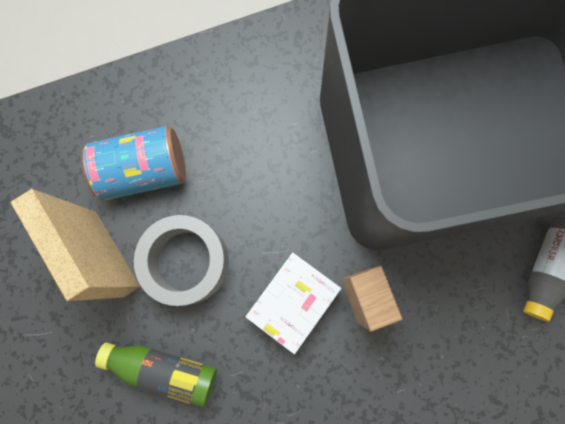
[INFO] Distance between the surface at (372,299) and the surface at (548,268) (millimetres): 238
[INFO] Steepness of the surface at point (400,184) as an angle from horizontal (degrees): 0
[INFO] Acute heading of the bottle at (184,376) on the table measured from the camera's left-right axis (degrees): 16
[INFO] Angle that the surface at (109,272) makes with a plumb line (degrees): 0
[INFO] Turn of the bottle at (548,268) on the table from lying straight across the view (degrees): 65
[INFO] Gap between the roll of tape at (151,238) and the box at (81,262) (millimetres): 14
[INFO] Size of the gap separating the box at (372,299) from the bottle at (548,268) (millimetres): 166
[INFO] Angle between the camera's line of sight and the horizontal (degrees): 82
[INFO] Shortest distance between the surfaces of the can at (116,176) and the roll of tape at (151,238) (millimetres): 41
